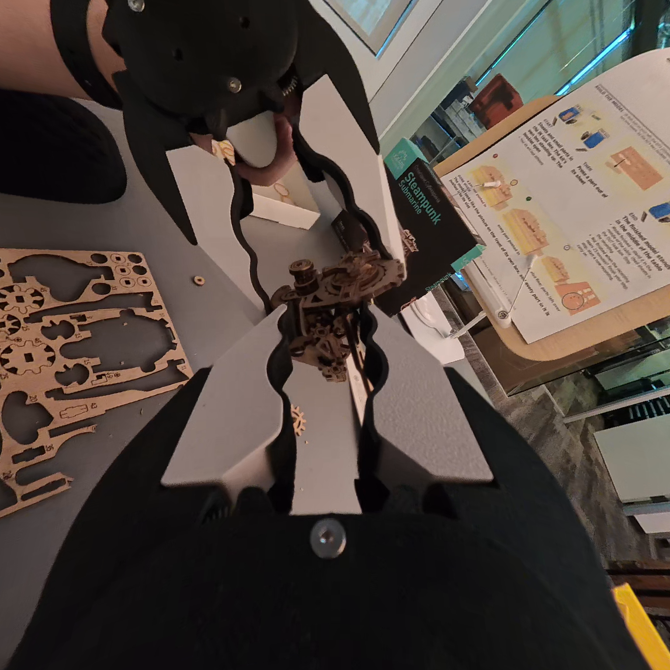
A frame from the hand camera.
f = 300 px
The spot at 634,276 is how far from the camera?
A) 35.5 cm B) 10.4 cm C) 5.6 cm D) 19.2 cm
A) 35.5 cm

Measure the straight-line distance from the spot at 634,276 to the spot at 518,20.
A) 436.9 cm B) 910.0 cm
A) 436.9 cm

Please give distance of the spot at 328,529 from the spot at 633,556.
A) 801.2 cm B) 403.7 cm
B) 403.7 cm

